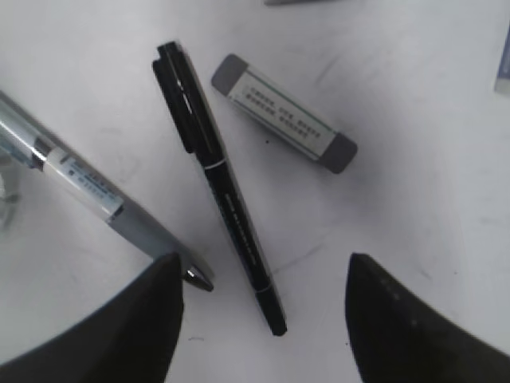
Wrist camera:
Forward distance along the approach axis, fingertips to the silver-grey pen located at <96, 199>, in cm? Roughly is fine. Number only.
5
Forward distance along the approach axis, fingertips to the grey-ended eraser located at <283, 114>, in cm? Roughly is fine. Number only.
5
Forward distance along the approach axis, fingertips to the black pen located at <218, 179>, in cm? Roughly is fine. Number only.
5
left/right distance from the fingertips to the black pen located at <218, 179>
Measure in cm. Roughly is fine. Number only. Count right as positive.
-2
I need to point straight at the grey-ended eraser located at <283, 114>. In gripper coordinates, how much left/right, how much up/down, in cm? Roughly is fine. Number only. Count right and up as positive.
1, 4
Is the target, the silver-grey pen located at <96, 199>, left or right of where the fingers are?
left
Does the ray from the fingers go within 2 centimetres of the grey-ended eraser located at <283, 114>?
no
